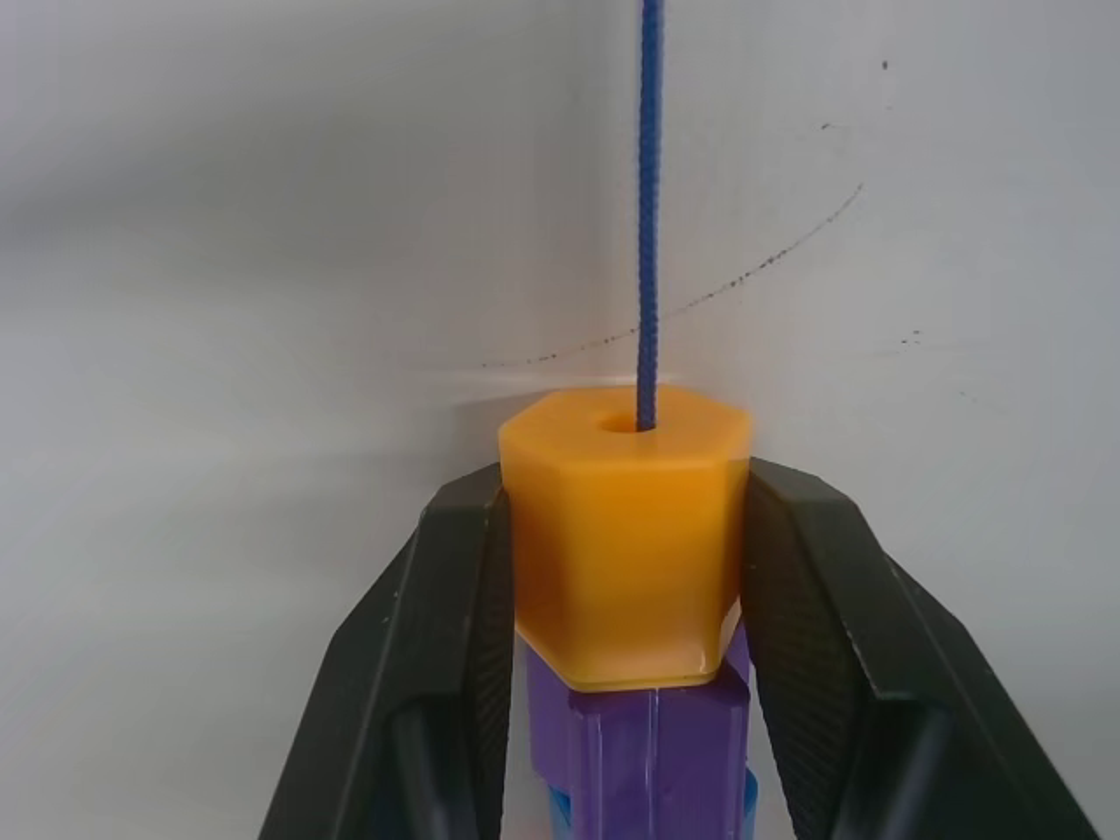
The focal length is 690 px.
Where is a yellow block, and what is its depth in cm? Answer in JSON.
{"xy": [627, 517], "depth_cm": 7.9}
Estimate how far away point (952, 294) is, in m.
0.098
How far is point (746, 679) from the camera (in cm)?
9.9
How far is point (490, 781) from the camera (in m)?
0.070
